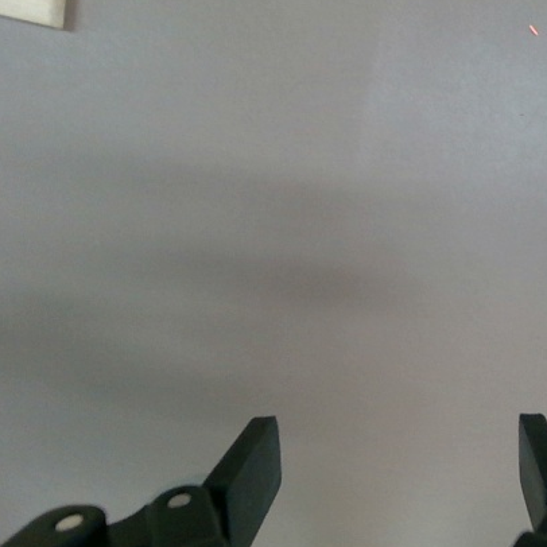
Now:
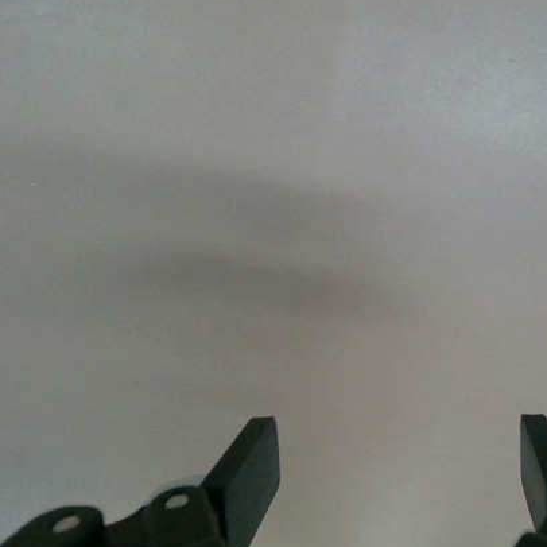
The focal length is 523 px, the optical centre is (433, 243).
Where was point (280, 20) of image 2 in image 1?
[310, 90]
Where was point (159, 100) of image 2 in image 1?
[205, 165]
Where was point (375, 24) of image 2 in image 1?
[395, 89]
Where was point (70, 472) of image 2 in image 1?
[134, 497]
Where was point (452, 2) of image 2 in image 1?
[464, 65]
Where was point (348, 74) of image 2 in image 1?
[372, 135]
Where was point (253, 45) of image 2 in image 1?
[287, 112]
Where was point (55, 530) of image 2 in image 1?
on the gripper
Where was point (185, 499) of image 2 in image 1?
on the gripper
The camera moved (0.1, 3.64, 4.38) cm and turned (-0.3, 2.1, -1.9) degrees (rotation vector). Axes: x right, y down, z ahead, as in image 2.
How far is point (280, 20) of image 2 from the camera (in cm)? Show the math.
Match in image 1: (310, 90)
Lens distortion: small
With the camera's turn undone = (310, 90) rotated by (0.3, -2.1, 1.9) degrees = (295, 81)
Shift in y = 81 - 20 = 61 px
Pixels from centre = 81 - 243 = -162 px
Depth = (focal length · move down - pixels from centre · move ahead) / shift = (523 · 3.64 - (-162) · 4.38) / 61 = (1903.72 - (-709.56)) / 61 = 2613.28 / 61 = 42.8 cm
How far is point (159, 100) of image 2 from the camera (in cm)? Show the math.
Match in image 1: (205, 165)
Lens distortion: small
With the camera's turn undone = (205, 165) rotated by (0.3, -2.1, 1.9) degrees = (184, 153)
Shift in y = 153 - 100 = 53 px
Pixels from centre = 153 - 243 = -90 px
Depth = (focal length · move down - pixels from centre · move ahead) / shift = (523 · 3.64 - (-90) · 4.38) / 53 = (1903.72 - (-394.2)) / 53 = 2297.92 / 53 = 43.4 cm
